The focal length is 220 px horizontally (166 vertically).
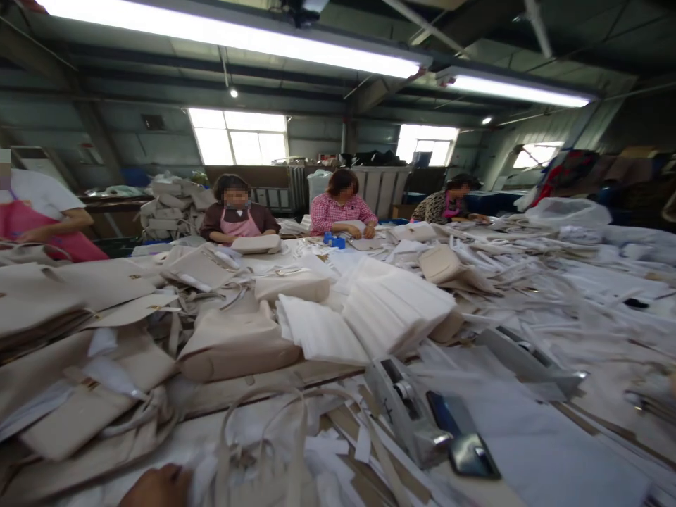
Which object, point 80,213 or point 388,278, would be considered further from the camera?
point 80,213

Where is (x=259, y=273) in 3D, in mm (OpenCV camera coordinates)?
(-387, 129, 1052)

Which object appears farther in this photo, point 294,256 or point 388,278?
point 294,256

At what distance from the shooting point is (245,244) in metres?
1.208

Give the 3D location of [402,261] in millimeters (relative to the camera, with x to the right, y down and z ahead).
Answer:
(307, 50, 1084)

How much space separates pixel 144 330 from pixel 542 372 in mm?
1041

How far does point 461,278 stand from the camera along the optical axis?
0.828 m

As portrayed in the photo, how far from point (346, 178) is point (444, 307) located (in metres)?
1.224

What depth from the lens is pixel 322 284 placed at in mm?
816

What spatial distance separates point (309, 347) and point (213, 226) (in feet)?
4.329

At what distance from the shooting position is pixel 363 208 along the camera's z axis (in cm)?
176.4

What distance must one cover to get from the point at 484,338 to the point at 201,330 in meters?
0.803

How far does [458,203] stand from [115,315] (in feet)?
8.358

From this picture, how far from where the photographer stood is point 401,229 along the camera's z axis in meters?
1.401

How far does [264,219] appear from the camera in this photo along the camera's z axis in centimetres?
157.7

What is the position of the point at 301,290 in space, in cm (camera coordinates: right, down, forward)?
(-13.3, 17.7, 77.1)

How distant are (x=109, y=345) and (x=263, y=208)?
1302 mm

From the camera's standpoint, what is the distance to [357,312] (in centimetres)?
66.6

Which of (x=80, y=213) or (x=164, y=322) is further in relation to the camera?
(x=80, y=213)

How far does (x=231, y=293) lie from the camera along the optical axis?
882mm

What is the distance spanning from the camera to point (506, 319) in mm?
790
